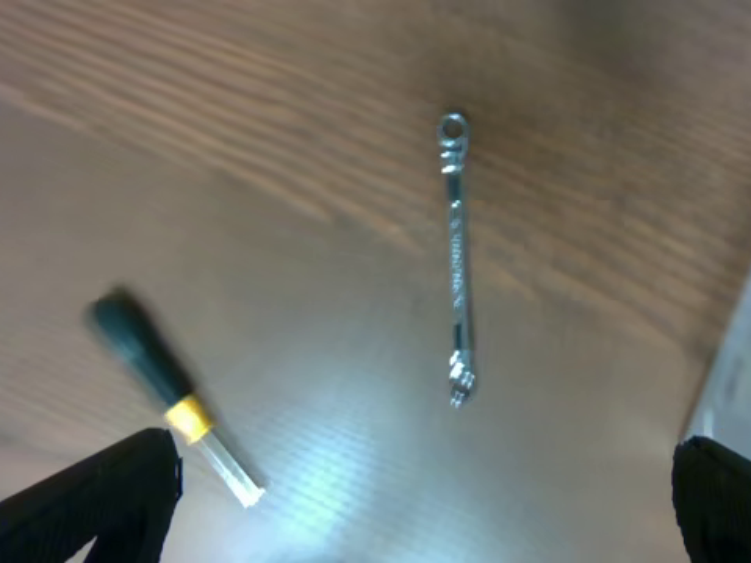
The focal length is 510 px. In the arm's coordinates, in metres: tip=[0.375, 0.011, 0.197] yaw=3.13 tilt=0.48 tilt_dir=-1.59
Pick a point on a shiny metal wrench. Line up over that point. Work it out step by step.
Shiny metal wrench: pixel (452, 127)
Spot straight below the gripper: (424, 348)
Gap right in the picture: about 0.015 m
Gap up in the picture: about 0.130 m
Picture right, in the arm's axes = (cos(yaw), sin(yaw)) = (cos(3.13), sin(3.13)) = (-1.000, 0.012)
Picture up, in the arm's axes = (-sin(yaw), cos(yaw)) = (-0.012, -1.000)
Move = gap right * picture right + gap up * picture up = 0.015 * (-1.000, 0.012) + 0.130 * (-0.012, -1.000) = (-0.017, -0.130) m
New position = tip + move = (0.375, 0.011) + (-0.017, -0.130) = (0.358, -0.119) m
Distance to move = sqrt((-0.017)^2 + (-0.130)^2) = 0.131 m
Lined up before the move (within 0.02 m)? 0.131 >= 0.02, so no
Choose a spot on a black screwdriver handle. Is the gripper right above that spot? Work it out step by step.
Black screwdriver handle: pixel (119, 319)
Spot straight below the gripper: (424, 348)
Gap right in the picture: about -0.174 m
Gap up in the picture: about 0.016 m
Picture right, in the arm's axes = (cos(yaw), sin(yaw)) = (cos(3.13), sin(3.13)) = (-1.000, 0.012)
Picture up, in the arm's axes = (-sin(yaw), cos(yaw)) = (-0.012, -1.000)
Move = gap right * picture right + gap up * picture up = -0.174 * (-1.000, 0.012) + 0.016 * (-0.012, -1.000) = (0.174, -0.018) m
New position = tip + move = (0.375, 0.011) + (0.174, -0.018) = (0.549, -0.007) m
Distance to move = sqrt(0.174^2 + (-0.018)^2) = 0.175 m
Lined up (within 0.02 m)? 0.175 >= 0.02, so no
